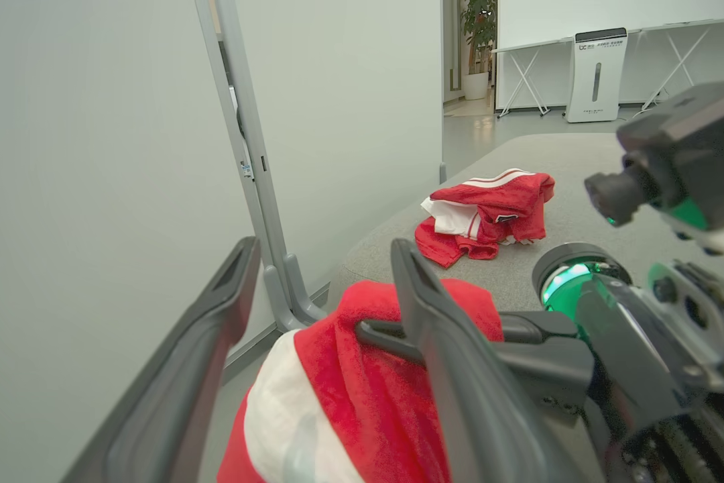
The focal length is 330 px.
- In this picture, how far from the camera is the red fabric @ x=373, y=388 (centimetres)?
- approximately 11.9 cm
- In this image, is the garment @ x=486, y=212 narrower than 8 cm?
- no
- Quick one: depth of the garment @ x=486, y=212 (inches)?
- approximately 18.0 in
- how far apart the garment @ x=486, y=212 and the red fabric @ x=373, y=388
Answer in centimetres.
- approximately 41.1 cm
